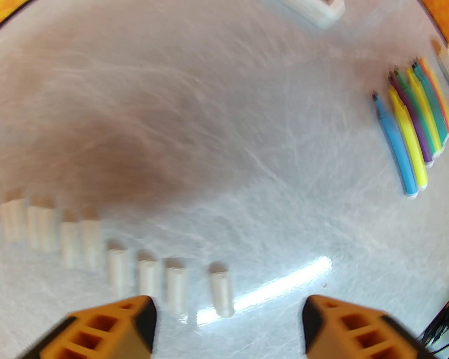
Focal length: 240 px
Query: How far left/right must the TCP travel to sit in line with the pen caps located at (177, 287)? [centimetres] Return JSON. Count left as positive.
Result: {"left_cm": 2.9}
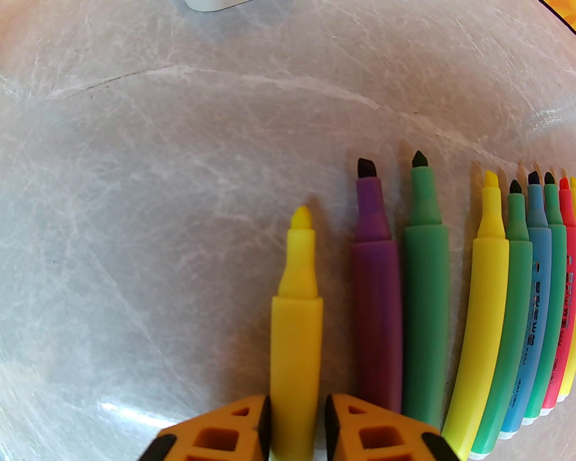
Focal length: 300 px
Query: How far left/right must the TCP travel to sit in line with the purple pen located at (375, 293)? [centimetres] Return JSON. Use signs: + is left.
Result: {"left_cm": -2.2}
